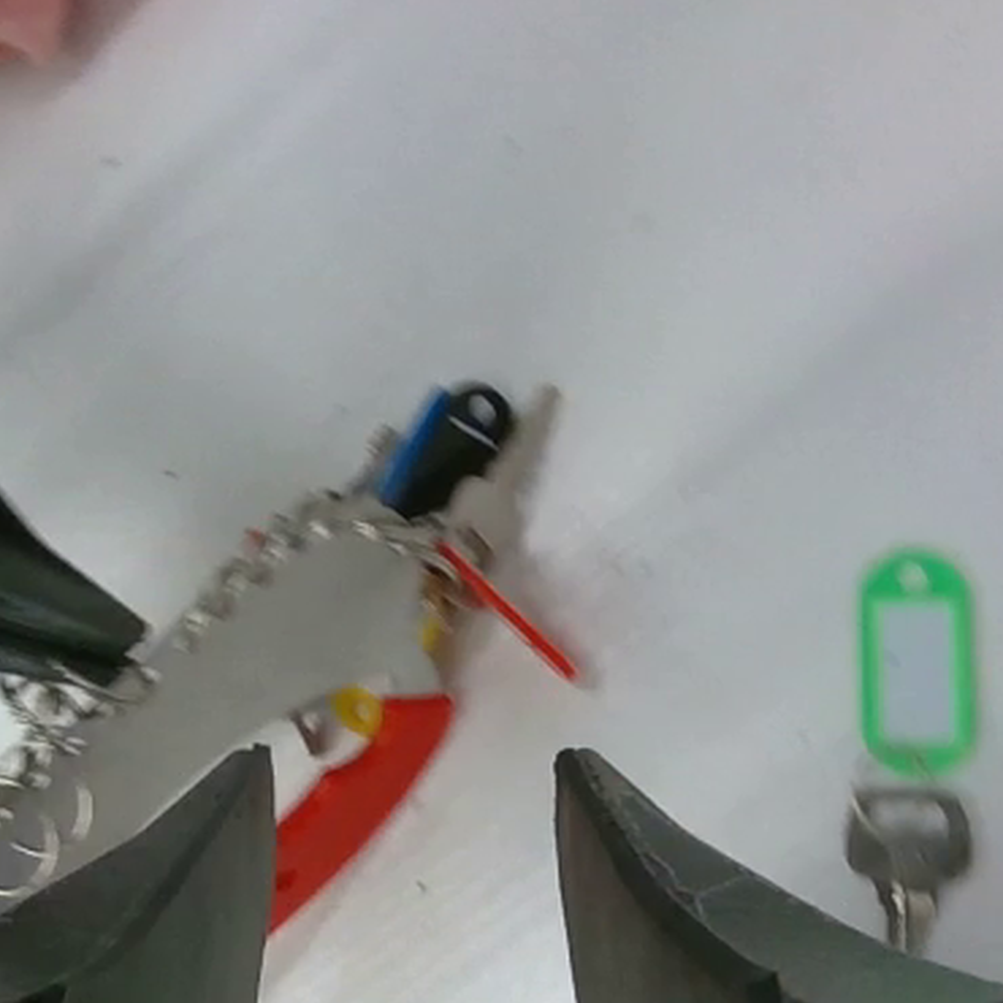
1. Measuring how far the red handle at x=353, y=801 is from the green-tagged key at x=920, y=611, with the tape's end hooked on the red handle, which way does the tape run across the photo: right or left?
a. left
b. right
b. right
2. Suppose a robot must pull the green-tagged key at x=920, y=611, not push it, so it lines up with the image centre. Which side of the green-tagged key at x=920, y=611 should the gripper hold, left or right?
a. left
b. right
a. left
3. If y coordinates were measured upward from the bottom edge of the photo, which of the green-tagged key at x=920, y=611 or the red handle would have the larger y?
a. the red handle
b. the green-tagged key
b. the green-tagged key
